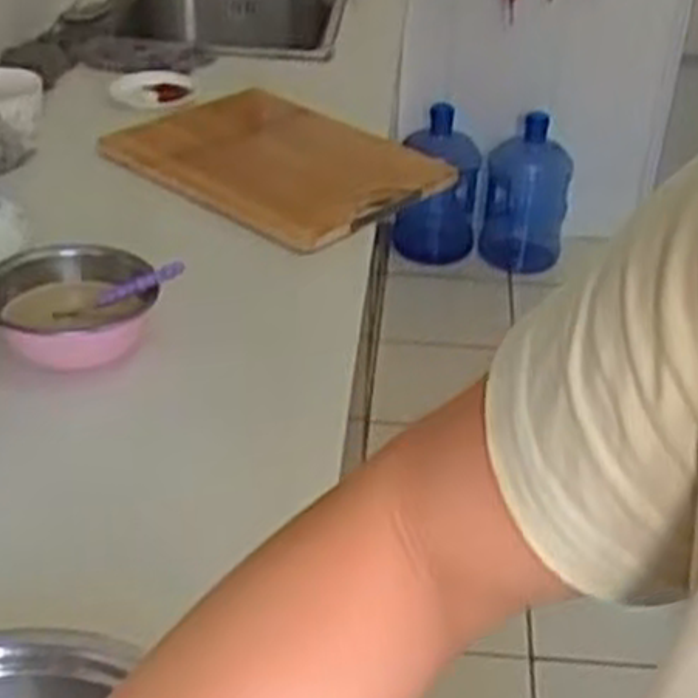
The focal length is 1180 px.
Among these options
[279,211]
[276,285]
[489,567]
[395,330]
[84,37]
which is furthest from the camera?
[395,330]

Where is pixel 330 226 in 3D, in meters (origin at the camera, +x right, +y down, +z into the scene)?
(-0.021, -0.141, 1.383)

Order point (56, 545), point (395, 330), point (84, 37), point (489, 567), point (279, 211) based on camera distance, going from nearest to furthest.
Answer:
point (489, 567) < point (56, 545) < point (279, 211) < point (84, 37) < point (395, 330)

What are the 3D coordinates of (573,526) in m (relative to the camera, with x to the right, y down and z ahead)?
(0.066, 0.052, 0.343)

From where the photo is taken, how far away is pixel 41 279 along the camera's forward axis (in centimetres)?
119.4

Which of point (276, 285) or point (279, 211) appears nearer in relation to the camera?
point (276, 285)

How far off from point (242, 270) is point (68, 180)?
0.320 m

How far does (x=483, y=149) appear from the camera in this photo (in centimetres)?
286.6

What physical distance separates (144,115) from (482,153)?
1.354 metres

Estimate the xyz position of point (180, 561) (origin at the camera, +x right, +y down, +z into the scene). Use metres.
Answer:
(-0.160, 0.201, 1.114)

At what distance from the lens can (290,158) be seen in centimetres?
148.2

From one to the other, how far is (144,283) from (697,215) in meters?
0.906

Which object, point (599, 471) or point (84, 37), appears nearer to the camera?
point (599, 471)

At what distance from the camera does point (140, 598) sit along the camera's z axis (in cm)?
108.3

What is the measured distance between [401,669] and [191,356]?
0.789 meters

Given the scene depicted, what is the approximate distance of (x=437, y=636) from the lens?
42.1cm

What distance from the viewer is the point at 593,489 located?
33.5 centimetres

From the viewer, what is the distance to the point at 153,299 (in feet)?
3.779

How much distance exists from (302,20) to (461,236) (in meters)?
0.748

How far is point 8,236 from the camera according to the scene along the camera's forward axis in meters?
1.351

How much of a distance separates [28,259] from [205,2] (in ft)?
3.518

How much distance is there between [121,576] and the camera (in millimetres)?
1089
